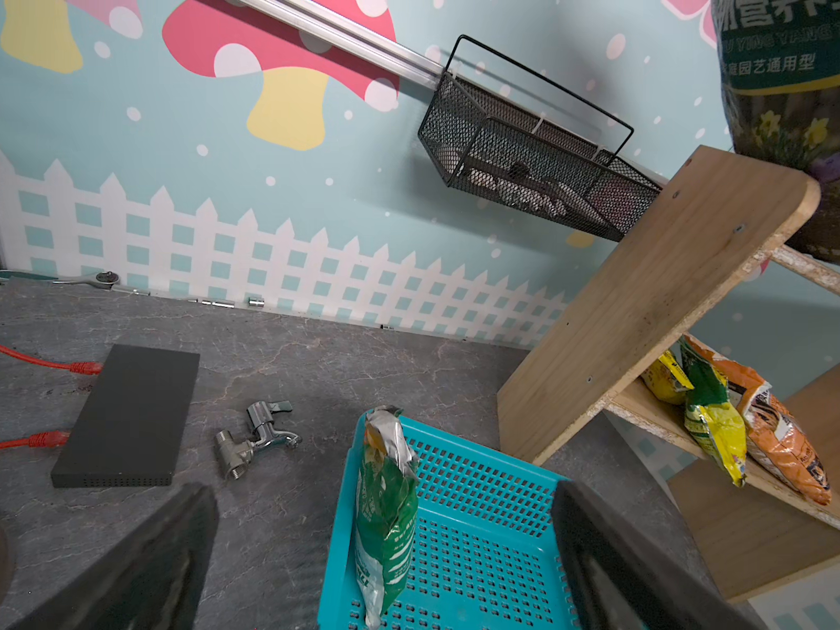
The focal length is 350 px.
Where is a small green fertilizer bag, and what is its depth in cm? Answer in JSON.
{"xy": [386, 482], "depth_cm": 29.3}
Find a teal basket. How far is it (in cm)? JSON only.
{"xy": [487, 580], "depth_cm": 41.6}
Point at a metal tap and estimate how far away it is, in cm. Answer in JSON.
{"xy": [235, 453], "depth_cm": 40.6}
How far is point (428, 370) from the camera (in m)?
0.682
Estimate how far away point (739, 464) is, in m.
0.413
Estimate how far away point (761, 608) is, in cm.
58.5
